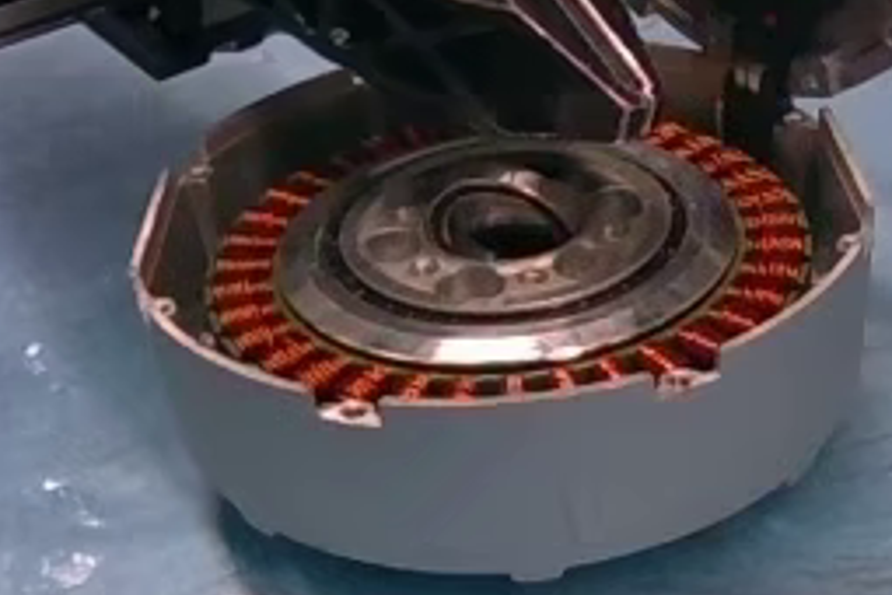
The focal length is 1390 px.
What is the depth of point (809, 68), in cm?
19.1
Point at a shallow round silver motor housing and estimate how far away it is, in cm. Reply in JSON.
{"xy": [463, 365], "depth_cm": 16.1}
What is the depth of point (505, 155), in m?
0.194
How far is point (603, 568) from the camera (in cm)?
17.5
